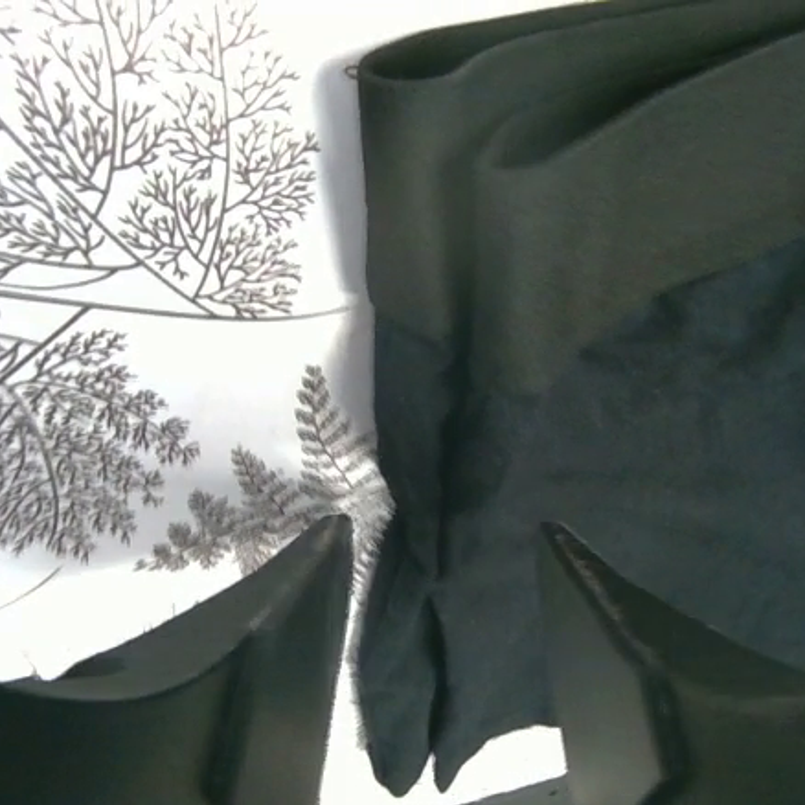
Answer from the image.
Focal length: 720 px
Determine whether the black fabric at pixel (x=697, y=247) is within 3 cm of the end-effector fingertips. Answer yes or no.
no
